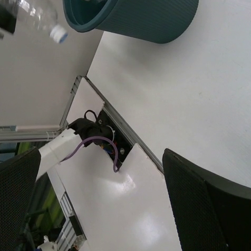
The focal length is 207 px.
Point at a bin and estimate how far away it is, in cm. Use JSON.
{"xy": [152, 19], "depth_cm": 41.2}
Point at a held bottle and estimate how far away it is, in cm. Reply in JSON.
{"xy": [38, 16], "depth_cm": 39.7}
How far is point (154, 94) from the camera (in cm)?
57.3
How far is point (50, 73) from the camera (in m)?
0.812
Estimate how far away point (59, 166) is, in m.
1.041
